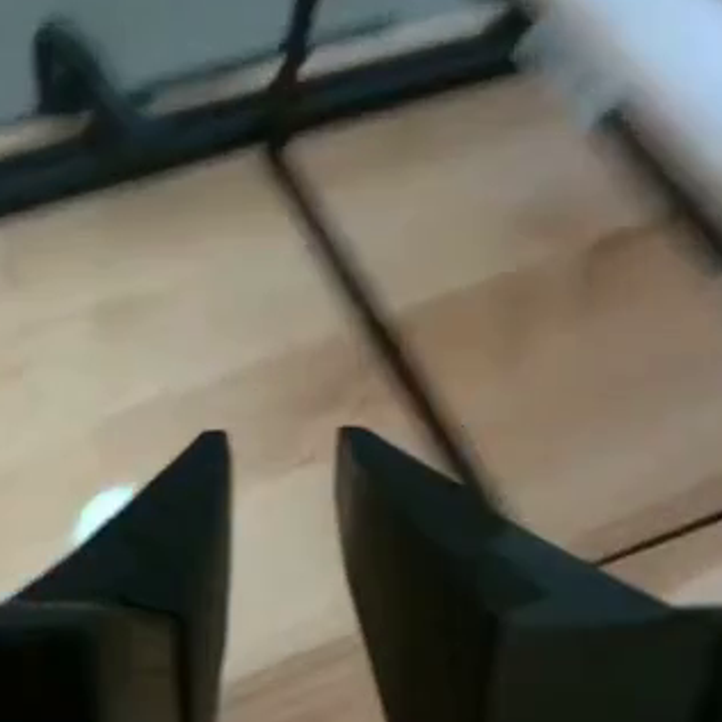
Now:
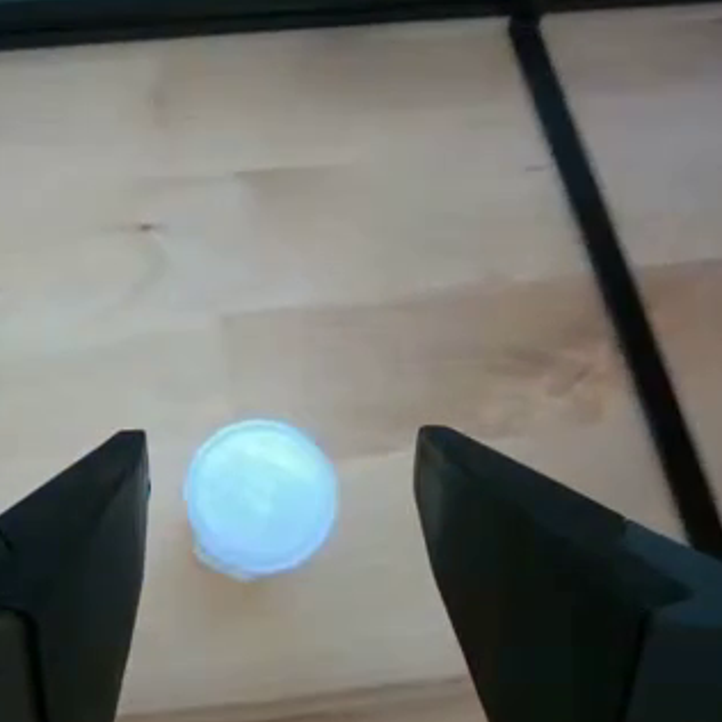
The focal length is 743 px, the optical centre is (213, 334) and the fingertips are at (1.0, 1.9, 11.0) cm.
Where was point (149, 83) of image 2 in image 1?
out of view
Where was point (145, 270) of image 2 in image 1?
[27, 401]
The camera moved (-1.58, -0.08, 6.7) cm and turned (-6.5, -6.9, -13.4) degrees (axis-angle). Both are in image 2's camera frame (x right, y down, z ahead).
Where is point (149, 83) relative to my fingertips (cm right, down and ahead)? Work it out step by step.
In image 1: out of view, so can't triangulate
Estimated depth ≈ 22.7 cm
Right of the camera = (x - centre x) * depth / focal length = (149 - 213) * 22.7 / 743 = -2.0 cm
Down from the camera = (y - centre y) * depth / focal length = (83 - 334) * 22.7 / 743 = -7.7 cm
Offset = (right, down, depth) - fingertips = (-2.0, -7.7, 22.7) - (1.0, 1.9, 11.0) = (-3.0, -9.6, 11.7) cm
If I closed now, would that point be between the fingertips? no
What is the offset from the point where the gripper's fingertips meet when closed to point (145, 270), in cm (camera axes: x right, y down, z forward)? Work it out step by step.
In image 1: (27, 401)
Lens distortion: small
Corrected for the turn = (27, 401) rotated by (6.5, 6.9, 13.4) degrees = (119, 283)
Disparity in x = 119 - 145 = -26 px
Pixels from centre = 119 - 213 = -94 px
Depth = (focal length * move right - pixels from centre * move ahead) / disparity = (743 * (-1.58) - (-94) * 6.7) / (-26) = (-1173.94 - (-629.8)) / (-26) = -544.14 / (-26) = 20.9 cm
Right of the camera = (x - centre x) * depth / focal length = (145 - 213) * 20.9 / 743 = -1.9 cm
Down from the camera = (y - centre y) * depth / focal length = (270 - 334) * 20.9 / 743 = -1.8 cm
Offset = (right, down, depth) - fingertips = (-1.9, -1.8, 20.9) - (1.0, 1.9, 11.0) = (-2.9, -3.7, 9.9) cm
If I closed now, would that point be between the fingertips? no
